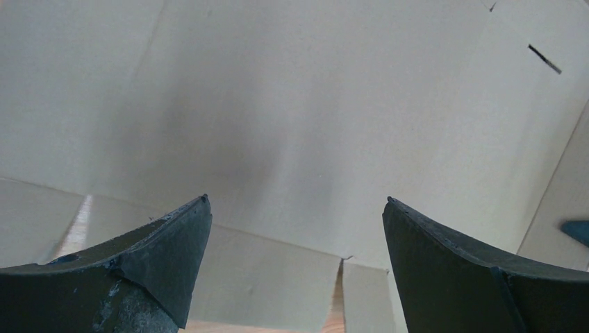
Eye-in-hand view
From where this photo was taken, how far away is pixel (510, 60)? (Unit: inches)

Around 13.0 inches.

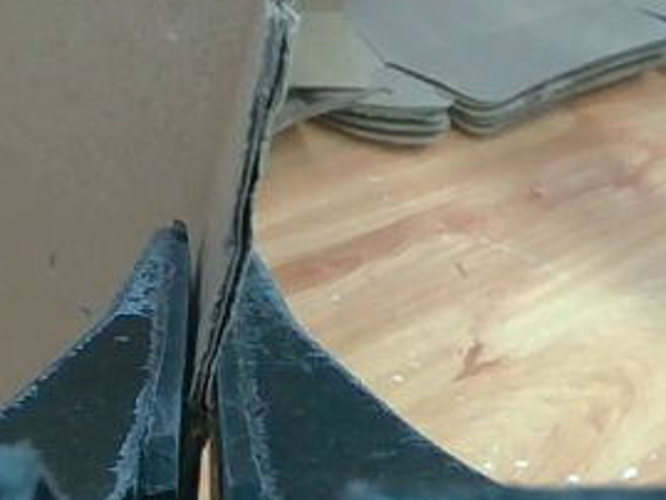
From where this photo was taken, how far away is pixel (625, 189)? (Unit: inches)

Around 21.5 inches.

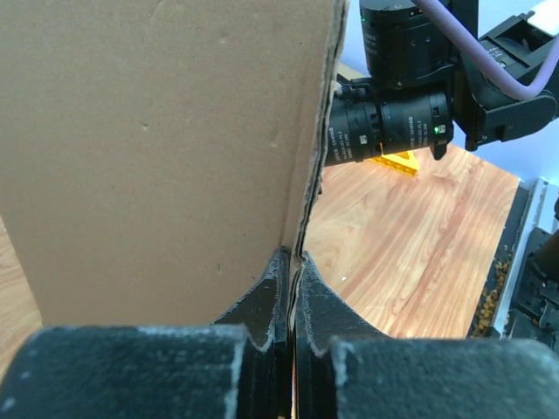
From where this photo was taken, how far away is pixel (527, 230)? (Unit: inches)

Around 22.1 inches.

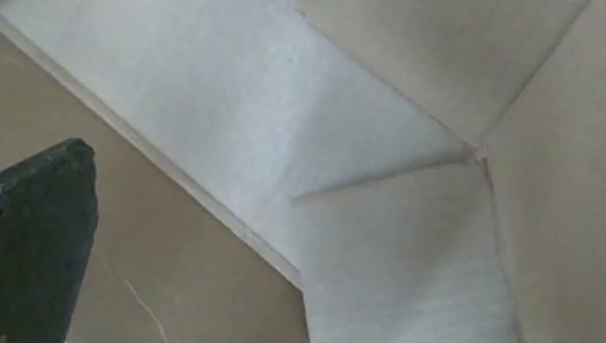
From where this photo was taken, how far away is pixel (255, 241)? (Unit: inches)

Around 9.1 inches.

